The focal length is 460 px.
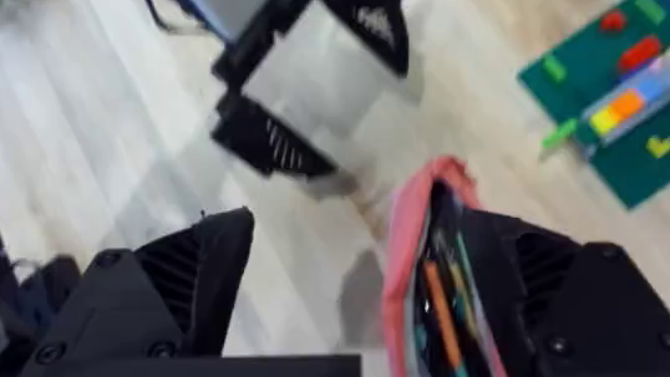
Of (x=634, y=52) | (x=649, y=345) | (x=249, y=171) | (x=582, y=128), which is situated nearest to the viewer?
(x=649, y=345)

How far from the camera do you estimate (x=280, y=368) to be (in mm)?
98

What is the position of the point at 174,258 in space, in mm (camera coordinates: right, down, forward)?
(-51, 22, 149)

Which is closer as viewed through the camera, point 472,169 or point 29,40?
point 472,169

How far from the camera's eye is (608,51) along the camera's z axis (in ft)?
1.36

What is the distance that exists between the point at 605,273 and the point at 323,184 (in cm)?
35.1

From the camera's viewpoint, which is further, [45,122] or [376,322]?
[45,122]

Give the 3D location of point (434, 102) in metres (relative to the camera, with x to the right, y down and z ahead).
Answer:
(0.099, -0.086, 0.451)

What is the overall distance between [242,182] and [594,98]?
35.3cm

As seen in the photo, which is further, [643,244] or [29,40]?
[29,40]

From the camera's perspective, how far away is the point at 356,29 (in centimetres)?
35.6

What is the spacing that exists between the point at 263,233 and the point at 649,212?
358 mm

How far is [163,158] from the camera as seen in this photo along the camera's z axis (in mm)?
512

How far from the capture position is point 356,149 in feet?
1.51

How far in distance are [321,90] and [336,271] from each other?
190 millimetres

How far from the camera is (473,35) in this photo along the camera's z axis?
1.487 ft

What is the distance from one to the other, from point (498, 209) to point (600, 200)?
89mm

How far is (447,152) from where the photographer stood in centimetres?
43.9

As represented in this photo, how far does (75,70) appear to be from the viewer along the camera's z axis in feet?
1.85

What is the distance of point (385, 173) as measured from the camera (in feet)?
1.48

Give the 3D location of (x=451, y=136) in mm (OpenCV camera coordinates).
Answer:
(114, -51, 441)

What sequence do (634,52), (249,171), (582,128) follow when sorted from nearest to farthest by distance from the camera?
(582,128)
(634,52)
(249,171)

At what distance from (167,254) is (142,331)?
0.121 feet
